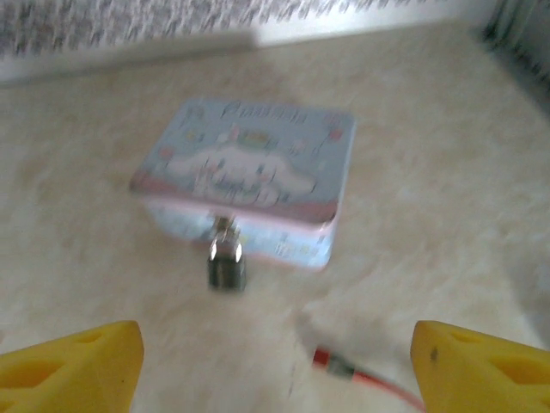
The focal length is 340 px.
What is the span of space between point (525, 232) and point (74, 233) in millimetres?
440

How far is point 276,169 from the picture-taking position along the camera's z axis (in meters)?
0.276

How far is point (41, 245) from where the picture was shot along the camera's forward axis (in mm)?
348

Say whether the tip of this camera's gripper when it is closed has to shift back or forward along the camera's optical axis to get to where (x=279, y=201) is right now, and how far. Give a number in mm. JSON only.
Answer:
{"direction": "forward", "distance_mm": 163}

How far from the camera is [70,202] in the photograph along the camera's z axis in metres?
0.380

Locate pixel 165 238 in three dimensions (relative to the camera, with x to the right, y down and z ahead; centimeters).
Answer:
(-11.0, 2.8, 33.8)

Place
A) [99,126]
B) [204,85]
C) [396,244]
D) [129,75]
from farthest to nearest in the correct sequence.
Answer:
[129,75] > [204,85] > [99,126] > [396,244]

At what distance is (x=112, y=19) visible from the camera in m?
0.493

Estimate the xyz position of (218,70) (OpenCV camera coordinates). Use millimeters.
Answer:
(-85, -209, 506)

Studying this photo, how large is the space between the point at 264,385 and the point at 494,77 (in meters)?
0.458

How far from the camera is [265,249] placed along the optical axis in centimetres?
29.5

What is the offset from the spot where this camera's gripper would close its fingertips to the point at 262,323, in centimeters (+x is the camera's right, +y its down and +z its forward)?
(-1.1, 5.8, 18.5)

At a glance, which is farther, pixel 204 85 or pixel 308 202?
pixel 204 85

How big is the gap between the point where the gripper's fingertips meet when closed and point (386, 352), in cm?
19.7

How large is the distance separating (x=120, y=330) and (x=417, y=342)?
7.7cm

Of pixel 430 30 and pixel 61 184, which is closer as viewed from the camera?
pixel 61 184

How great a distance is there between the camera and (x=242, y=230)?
0.899 ft

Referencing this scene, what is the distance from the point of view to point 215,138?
1.000ft

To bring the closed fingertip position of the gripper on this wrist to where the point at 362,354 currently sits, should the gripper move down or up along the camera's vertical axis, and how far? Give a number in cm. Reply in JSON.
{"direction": "down", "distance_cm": 7.5}

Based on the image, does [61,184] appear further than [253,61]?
No

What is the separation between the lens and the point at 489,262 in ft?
0.947

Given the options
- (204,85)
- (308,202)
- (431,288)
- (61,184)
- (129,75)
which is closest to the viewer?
(308,202)

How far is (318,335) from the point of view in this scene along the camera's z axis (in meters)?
0.268

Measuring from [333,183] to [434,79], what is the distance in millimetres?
290

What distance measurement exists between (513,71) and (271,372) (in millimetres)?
487

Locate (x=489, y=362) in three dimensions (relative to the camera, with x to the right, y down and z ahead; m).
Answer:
(0.044, 0.031, 0.068)

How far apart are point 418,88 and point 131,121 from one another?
15.08 inches
